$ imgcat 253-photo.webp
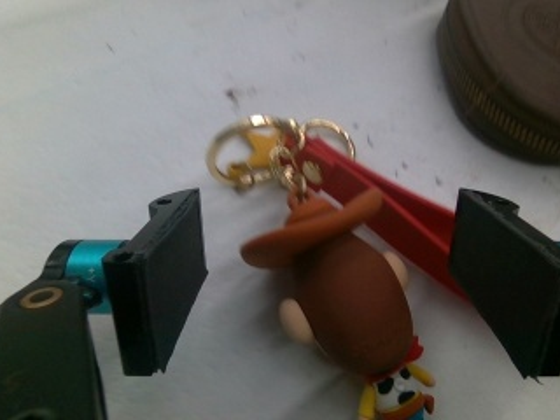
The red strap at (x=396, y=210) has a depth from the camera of 11 centimeters.
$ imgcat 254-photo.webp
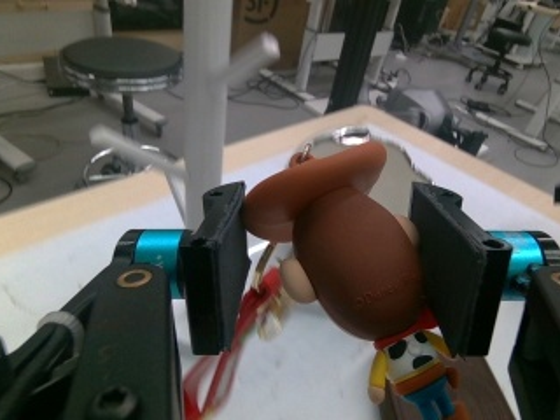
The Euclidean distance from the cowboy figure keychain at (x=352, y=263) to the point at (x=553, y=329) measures 4 centimeters.
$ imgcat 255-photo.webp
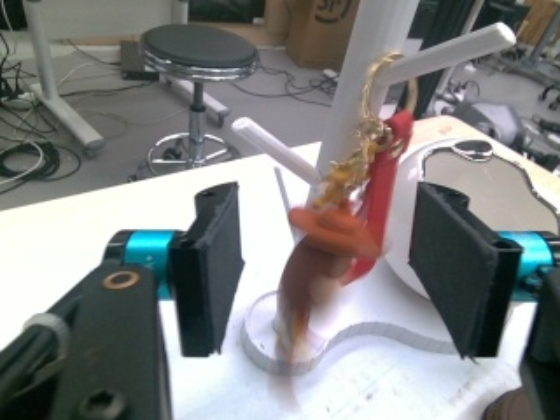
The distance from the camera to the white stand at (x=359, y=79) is 15 centimeters.
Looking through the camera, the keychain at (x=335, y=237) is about 14 centimeters away.
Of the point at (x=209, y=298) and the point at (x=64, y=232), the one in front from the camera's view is the point at (x=209, y=298).
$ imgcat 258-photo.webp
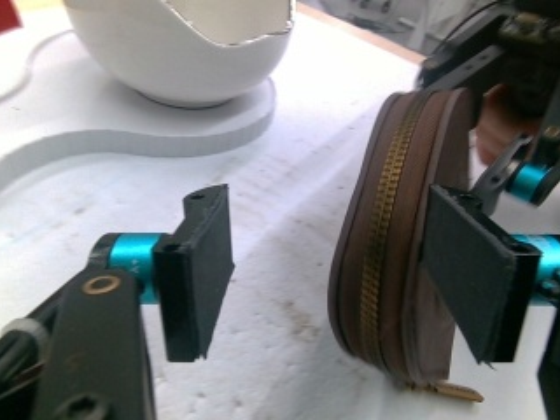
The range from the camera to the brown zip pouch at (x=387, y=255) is 12 centimeters.
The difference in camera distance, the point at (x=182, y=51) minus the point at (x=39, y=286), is 4 centimeters.
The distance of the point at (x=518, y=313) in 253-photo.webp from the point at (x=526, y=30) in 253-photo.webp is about 14 centimeters.
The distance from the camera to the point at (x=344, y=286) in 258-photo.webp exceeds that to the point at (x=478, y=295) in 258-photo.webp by 5 centimeters.
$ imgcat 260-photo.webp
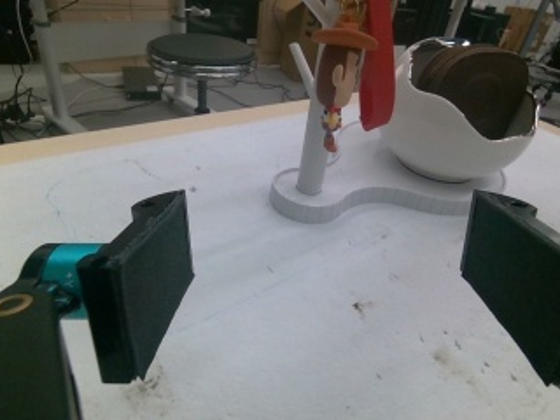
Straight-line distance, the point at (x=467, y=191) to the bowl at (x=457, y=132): 7 centimeters.
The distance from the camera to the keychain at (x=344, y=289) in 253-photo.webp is 9 centimeters.
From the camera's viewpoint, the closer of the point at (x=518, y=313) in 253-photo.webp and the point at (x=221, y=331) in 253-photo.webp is the point at (x=518, y=313) in 253-photo.webp.
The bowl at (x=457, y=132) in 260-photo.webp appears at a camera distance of 28 centimeters.
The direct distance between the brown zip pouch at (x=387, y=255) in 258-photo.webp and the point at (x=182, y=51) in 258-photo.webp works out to 15 centimeters.
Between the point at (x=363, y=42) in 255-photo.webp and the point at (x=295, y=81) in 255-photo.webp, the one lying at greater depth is the point at (x=295, y=81) in 255-photo.webp.
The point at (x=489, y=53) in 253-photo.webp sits 15 centimeters from the camera.
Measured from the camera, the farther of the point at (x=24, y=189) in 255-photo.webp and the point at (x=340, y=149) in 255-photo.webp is the point at (x=24, y=189) in 255-photo.webp.
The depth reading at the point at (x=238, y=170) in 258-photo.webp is 24 centimeters.
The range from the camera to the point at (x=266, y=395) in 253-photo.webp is 10 centimeters.
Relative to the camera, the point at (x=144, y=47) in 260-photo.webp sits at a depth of 173 centimeters.
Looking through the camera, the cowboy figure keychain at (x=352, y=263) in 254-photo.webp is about 9 centimeters away.
